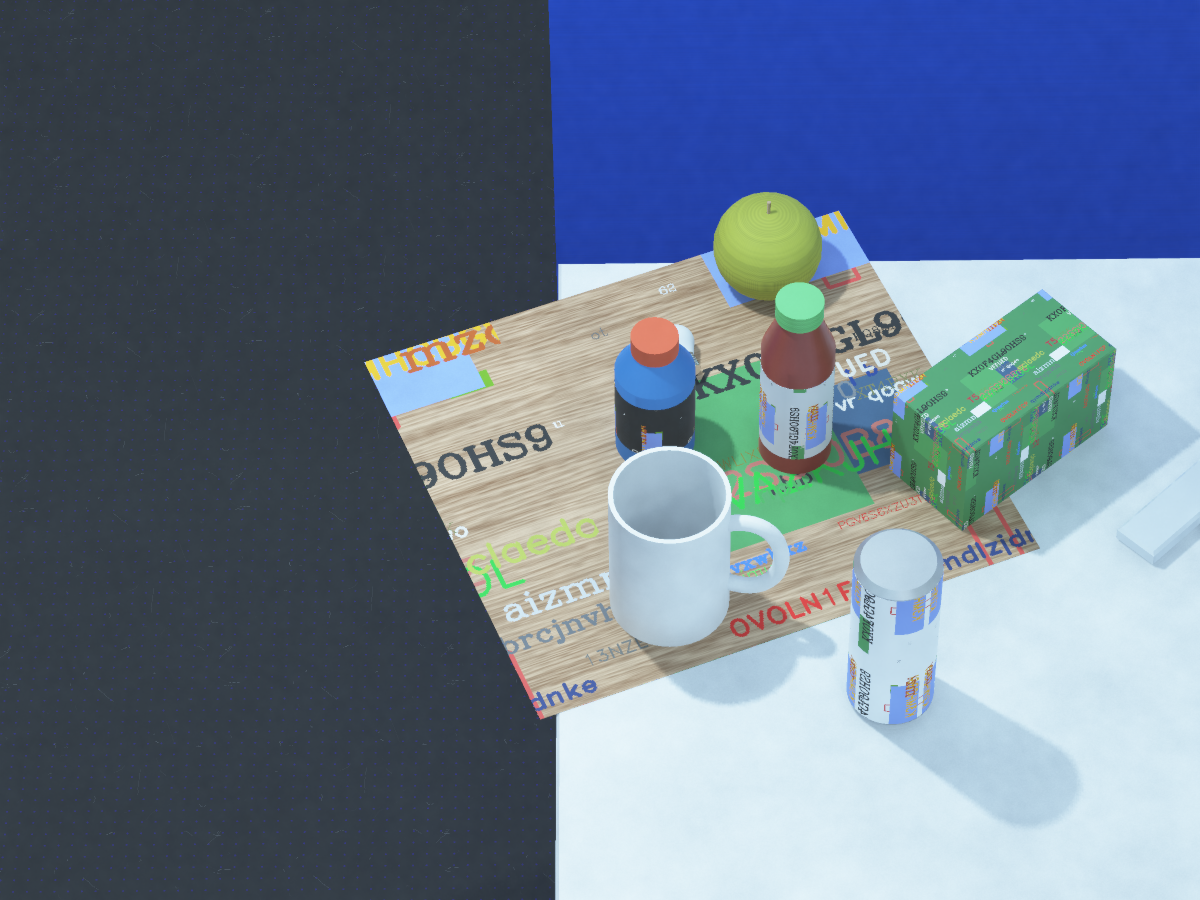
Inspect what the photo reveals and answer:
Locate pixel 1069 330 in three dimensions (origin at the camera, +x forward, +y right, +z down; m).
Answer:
(2.781, 0.294, -0.075)

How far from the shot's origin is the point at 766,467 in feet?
9.233

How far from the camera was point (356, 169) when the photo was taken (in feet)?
12.642

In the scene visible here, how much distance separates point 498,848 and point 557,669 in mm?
718

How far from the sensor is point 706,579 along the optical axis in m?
2.686

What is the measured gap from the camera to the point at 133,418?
3.683 metres

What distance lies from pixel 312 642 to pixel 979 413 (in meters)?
0.938

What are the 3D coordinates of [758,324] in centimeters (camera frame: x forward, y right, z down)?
(288.8, 10.3, -8.1)

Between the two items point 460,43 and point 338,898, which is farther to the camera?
point 460,43

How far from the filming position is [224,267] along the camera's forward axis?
378.5 cm

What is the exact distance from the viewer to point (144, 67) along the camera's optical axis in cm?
393.2

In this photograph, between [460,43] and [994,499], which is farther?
[460,43]

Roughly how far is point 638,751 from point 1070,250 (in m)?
0.864

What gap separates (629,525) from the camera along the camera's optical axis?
2.732 meters

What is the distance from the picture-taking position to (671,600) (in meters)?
2.691

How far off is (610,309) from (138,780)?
29.68 inches

